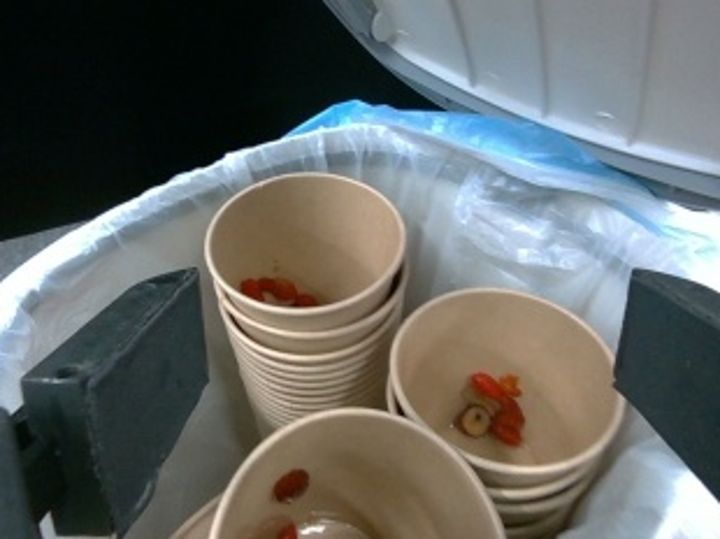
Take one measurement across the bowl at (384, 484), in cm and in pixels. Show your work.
Actual span ≈ 6.4 cm
Edges: (235, 473), (474, 473)
Span in the image = 474 − 235 = 239 px
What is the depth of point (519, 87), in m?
0.184
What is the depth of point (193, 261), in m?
0.211
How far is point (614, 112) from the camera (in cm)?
16.1
